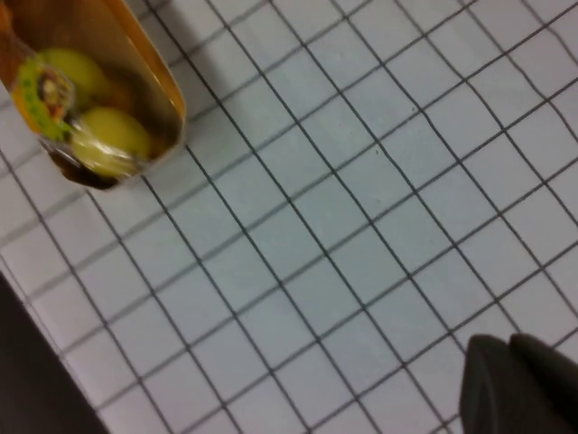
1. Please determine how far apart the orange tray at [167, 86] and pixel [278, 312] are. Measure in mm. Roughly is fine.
188 mm
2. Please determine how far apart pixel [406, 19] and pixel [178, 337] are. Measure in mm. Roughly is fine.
306 mm
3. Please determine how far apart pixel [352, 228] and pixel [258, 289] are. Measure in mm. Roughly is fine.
85 mm
